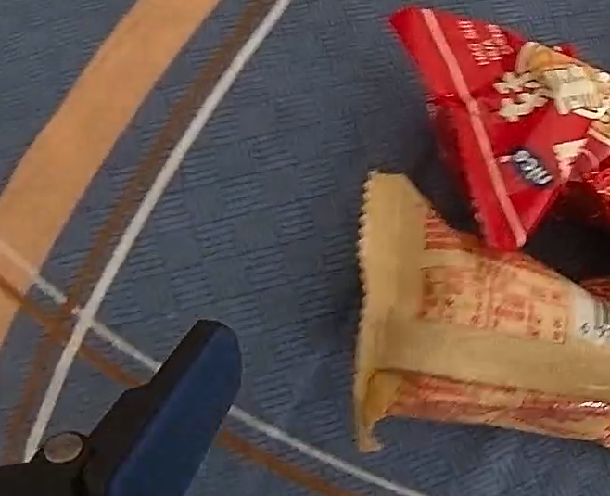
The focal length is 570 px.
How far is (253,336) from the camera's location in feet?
0.514

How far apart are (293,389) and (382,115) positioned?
86 mm

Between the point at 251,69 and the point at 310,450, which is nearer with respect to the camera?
the point at 310,450

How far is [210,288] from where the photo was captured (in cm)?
15.9

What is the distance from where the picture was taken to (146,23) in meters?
0.177

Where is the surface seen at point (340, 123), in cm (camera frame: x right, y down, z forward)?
(1.0, -3.7, 17.0)

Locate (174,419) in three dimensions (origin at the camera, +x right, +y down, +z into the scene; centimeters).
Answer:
(-2.3, 2.8, 9.1)

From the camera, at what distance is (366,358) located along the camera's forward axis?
127 mm

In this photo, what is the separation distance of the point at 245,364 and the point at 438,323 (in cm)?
5.9

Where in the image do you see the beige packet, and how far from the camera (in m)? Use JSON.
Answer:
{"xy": [505, 336], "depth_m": 0.118}

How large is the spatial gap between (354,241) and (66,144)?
0.312ft

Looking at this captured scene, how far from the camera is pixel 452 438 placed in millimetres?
151

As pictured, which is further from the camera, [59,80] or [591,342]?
[59,80]

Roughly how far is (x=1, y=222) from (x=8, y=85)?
0.152ft

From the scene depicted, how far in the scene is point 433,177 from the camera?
0.548ft

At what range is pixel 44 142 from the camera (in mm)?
167

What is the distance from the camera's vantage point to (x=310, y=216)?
164 mm

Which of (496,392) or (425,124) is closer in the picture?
(496,392)
